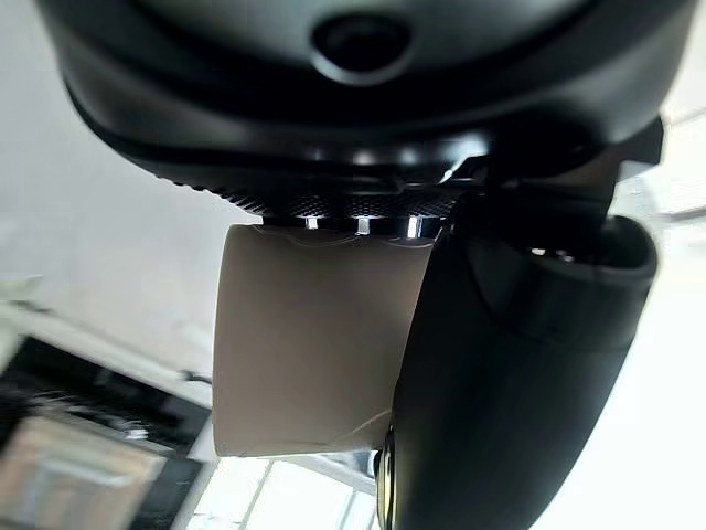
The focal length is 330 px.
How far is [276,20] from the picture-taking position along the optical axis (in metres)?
0.04

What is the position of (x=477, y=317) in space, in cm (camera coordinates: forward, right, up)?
(6.0, 1.9, -0.7)

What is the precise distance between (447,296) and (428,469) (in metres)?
0.04

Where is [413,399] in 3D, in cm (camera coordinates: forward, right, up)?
(7.8, 1.0, -2.8)

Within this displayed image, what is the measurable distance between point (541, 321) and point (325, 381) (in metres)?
0.06

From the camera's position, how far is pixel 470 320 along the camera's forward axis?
6.1cm

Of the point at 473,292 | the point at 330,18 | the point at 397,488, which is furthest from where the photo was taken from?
the point at 397,488

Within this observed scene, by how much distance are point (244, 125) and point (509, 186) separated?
0.141ft

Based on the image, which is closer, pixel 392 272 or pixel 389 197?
pixel 389 197

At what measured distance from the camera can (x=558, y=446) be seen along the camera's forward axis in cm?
6.2

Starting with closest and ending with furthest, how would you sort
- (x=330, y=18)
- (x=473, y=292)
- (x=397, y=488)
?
(x=330, y=18) → (x=473, y=292) → (x=397, y=488)

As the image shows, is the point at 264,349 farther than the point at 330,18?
Yes

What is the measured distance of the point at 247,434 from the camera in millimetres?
95

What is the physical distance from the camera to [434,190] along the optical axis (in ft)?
0.23

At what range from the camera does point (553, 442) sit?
2.43 inches

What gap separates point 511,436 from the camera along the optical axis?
63mm

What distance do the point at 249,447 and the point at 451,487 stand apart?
0.186 ft

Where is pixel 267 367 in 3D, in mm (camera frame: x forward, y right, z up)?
(96, -29, -26)

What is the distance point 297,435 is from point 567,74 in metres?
0.10

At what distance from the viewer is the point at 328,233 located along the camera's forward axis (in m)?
0.10

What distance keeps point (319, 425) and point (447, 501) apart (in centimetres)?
3.9

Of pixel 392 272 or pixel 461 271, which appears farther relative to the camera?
pixel 392 272

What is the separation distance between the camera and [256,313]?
0.316 feet
